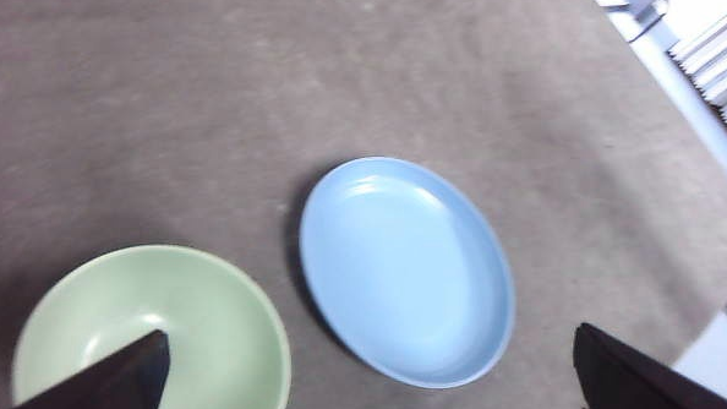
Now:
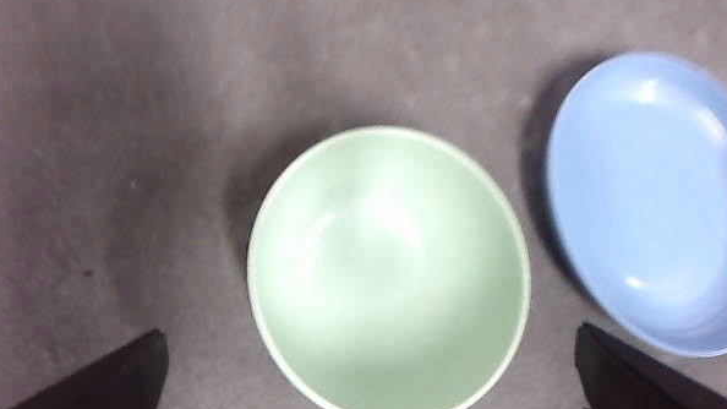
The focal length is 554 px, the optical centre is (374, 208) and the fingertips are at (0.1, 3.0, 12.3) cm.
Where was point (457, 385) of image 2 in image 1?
out of view
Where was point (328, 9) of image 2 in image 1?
[86, 156]
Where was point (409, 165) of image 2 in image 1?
[174, 276]
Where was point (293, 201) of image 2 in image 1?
[59, 322]
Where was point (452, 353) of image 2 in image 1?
out of view
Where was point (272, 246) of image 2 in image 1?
[40, 369]
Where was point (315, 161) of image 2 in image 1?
[77, 284]
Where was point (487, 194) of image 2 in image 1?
[249, 291]
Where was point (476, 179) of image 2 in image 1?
[237, 280]
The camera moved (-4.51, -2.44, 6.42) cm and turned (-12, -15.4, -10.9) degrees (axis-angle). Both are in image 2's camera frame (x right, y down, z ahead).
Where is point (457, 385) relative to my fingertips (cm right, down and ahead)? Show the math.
Match in image 1: out of view, so can't triangulate
Depth by eye ≈ 26.2 cm
Right of the camera = (x - centre x) * depth / focal length = (457 - 374) * 26.2 / 554 = 3.9 cm
Down from the camera = (y - centre y) * depth / focal length = (385 - 208) * 26.2 / 554 = 8.4 cm
Offset = (right, down, depth) - fingertips = (3.9, 8.4, 26.2) - (0.1, 3.0, 12.3) = (3.8, 5.4, 13.9) cm
Would the fingertips close on that exact spot? no
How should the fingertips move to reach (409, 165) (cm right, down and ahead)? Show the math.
Match in image 1: (174, 276)
Lens distortion: small
Corrected for the turn = (174, 276) rotated by (12, 15.4, 10.9) degrees = (332, 136)
Disparity in x = 332 - 409 = -77 px
Pixels from centre = 332 - 374 = -42 px
Depth = (focal length * move right - pixels from centre * move ahead) / disparity = (554 * (-4.51) - (-42) * 6.42) / (-77) = (-2498.54 - (-269.64)) / (-77) = -2228.9 / (-77) = 28.9 cm
Right of the camera = (x - centre x) * depth / focal length = (409 - 374) * 28.9 / 554 = 1.8 cm
Down from the camera = (y - centre y) * depth / focal length = (165 - 208) * 28.9 / 554 = -2.2 cm
Offset = (right, down, depth) - fingertips = (1.8, -2.2, 28.9) - (0.1, 3.0, 12.3) = (1.7, -5.2, 16.6) cm
Would the fingertips close on that exact spot? no
